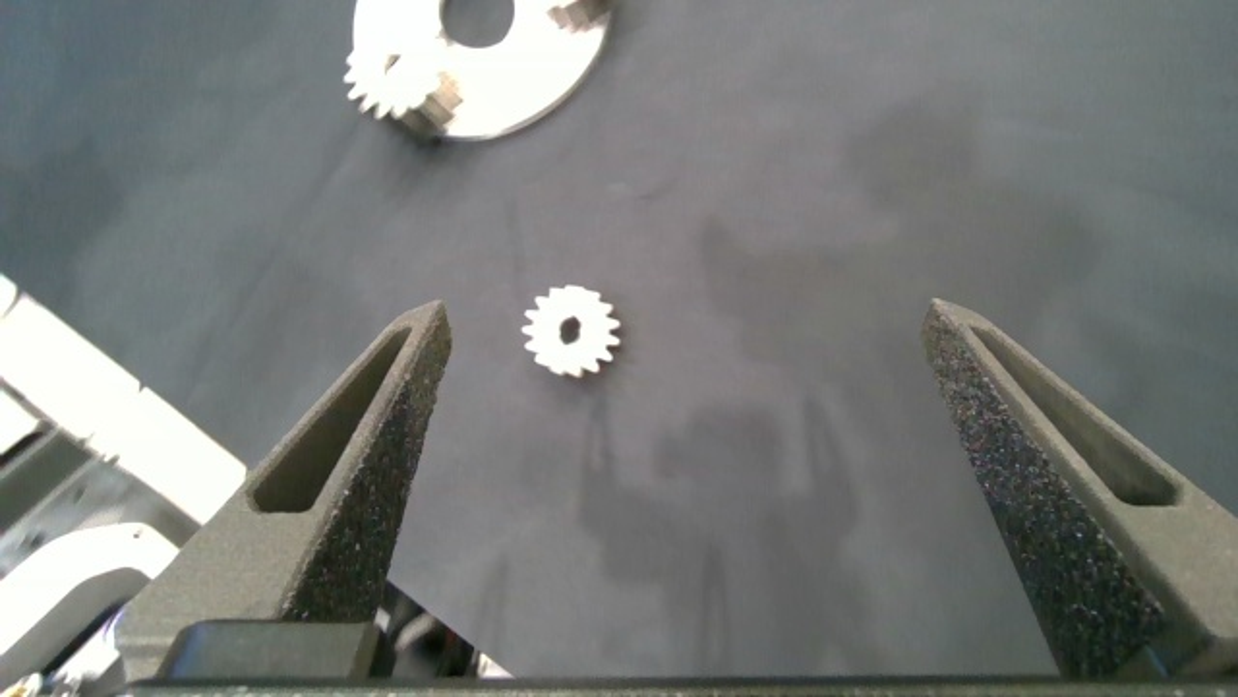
Edge to edge, the gear at column 569, row 330 spans 4.1 centimeters.
